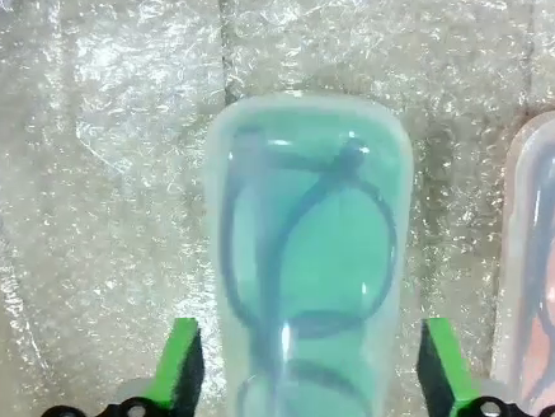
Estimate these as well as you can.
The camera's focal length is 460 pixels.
* **depth of the bubble wrap @ column 104, row 102:** 15.5 centimeters
* **depth of the point at column 50, row 52:** 14.9 centimeters
* **depth of the point at column 66, row 64:** 15.1 centimeters
* **depth of the point at column 282, row 33:** 13.6 centimeters
* **depth of the point at column 513, row 265:** 13.0 centimeters
* **depth of the point at column 480, row 301:** 15.5 centimeters
* **the point at column 269, row 265 distance from viewpoint:** 14.1 centimeters
* **the point at column 50, row 52 → the bubble wrap @ column 104, row 102 length:** 3.0 centimeters
